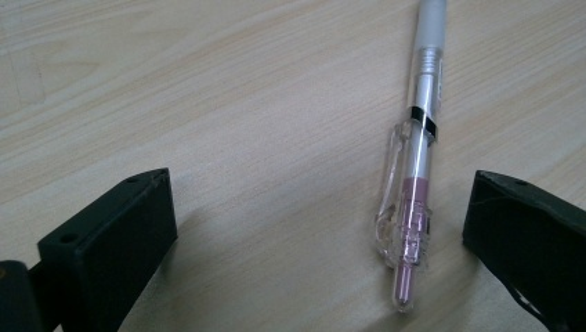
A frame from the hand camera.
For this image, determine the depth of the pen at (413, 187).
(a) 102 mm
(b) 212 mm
a
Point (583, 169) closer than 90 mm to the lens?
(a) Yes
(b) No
b
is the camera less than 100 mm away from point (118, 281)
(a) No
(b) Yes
b
